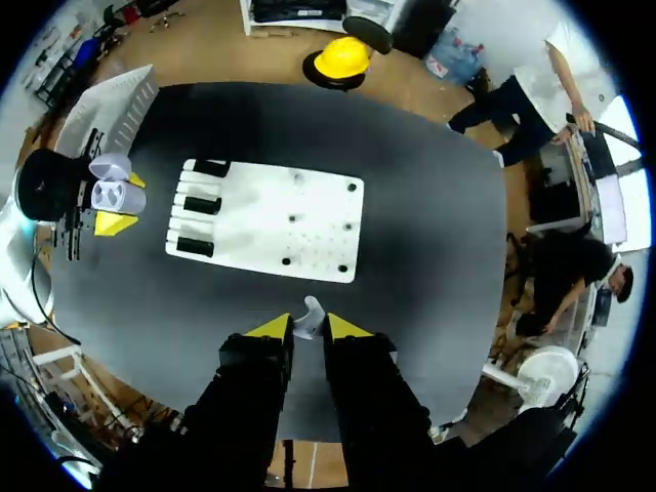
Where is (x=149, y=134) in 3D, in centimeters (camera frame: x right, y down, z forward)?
(-34.1, -21.3, 30.7)

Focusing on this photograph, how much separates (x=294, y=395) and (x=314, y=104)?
510mm

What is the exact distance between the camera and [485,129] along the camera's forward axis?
48.81 inches

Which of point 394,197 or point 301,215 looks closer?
point 301,215

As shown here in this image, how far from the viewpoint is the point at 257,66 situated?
115.3 centimetres

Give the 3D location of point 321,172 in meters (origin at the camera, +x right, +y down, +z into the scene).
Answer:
(0.008, -0.101, 0.322)

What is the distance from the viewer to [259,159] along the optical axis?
1.059ft

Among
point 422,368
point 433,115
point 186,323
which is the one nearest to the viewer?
point 186,323

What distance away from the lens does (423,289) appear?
0.326 meters

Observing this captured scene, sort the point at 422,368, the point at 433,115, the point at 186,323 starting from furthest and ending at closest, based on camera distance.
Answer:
the point at 433,115
the point at 422,368
the point at 186,323

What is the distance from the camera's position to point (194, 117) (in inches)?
12.58

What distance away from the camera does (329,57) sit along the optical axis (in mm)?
721

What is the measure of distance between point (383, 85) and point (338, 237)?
147.4 centimetres

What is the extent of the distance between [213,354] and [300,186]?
0.302m

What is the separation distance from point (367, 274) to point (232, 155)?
11.32 inches

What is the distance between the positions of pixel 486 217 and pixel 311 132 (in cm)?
39.4

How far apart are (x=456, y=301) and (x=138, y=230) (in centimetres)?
59.2

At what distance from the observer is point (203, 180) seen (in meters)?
0.303

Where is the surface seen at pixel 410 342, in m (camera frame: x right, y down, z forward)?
(0.161, 0.178, 0.316)

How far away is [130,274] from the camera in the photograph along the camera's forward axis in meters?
0.281

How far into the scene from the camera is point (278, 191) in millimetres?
313

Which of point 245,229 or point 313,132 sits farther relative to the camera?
point 313,132

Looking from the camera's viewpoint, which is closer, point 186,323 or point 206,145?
point 186,323
